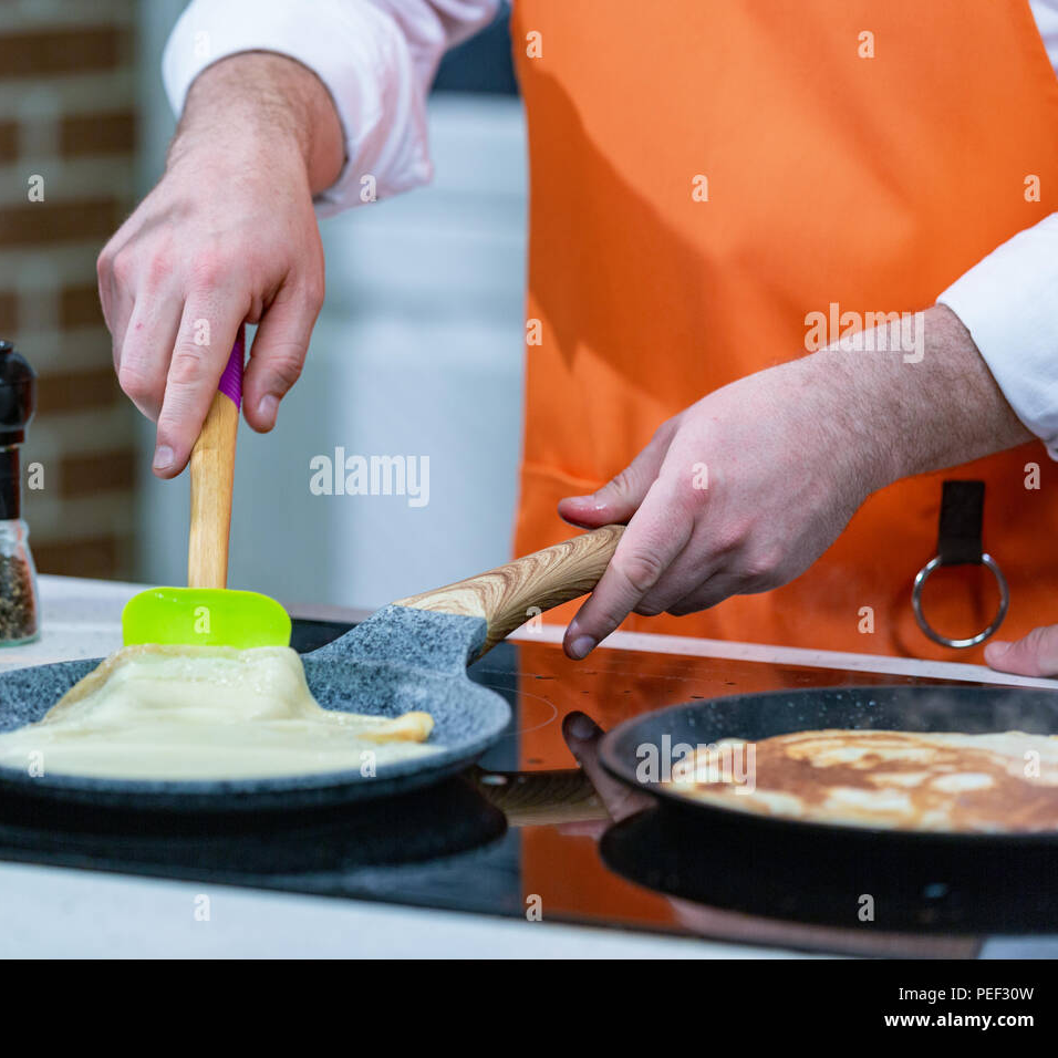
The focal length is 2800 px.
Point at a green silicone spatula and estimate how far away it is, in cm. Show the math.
Pixel: (210, 550)
Endpoints: (201, 645), (241, 329)
Size in the image = sqrt((241 - 201)^2 + (645 - 329)^2) = 319 px
True size ≈ 13.0 cm
Depth = focal length * true size / size in the image = 2800 * 13.0 / 319 = 114.1 cm
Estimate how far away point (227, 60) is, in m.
1.498
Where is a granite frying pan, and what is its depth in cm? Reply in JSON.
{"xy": [336, 681], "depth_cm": 112.3}
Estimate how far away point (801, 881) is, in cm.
97.2
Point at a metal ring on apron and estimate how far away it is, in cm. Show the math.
Pixel: (973, 638)
Endpoints: (911, 603), (1007, 604)
Size in the image = sqrt((1007 - 911)^2 + (604 - 603)^2) = 96 px
True size ≈ 4.8 cm
Depth = focal length * true size / size in the image = 2800 * 4.8 / 96 = 140.0 cm
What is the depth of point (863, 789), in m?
1.021
